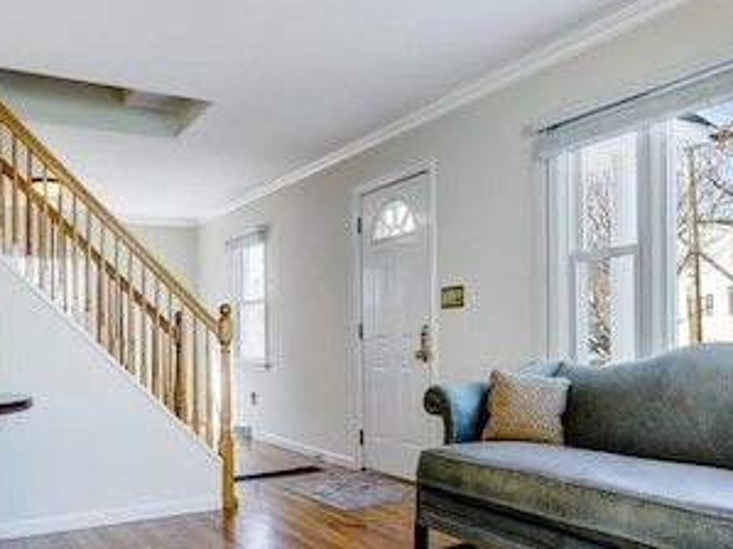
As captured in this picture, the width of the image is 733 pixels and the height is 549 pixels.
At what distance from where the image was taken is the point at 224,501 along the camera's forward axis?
13.4 feet

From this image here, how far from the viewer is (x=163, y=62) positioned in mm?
3739

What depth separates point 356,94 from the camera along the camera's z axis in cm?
431

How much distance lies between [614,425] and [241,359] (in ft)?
16.7

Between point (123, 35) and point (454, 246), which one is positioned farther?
point (454, 246)

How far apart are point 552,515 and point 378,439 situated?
2.88m

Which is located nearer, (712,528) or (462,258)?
(712,528)

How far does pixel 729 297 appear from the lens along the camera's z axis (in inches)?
115

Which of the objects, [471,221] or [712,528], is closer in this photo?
[712,528]

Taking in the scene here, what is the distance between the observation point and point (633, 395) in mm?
2828

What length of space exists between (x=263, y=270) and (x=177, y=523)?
341cm

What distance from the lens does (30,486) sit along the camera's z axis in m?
3.60

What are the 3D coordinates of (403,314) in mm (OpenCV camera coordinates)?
(249, 282, 4822)

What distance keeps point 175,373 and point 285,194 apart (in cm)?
239

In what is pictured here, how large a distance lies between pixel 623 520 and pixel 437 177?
9.23 ft

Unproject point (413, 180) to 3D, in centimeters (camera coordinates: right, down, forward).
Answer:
(31, -61, 475)

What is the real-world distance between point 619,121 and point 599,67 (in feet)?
1.14

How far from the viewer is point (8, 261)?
3.68 meters

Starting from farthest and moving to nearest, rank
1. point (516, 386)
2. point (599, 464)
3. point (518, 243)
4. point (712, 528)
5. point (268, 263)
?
point (268, 263)
point (518, 243)
point (516, 386)
point (599, 464)
point (712, 528)

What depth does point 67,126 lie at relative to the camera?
189 inches

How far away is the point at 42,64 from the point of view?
3.77 meters

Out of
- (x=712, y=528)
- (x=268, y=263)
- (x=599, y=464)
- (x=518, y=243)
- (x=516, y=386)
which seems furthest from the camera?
(x=268, y=263)

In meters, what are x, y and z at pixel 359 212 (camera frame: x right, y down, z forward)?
(-0.05, -0.45, 5.34)
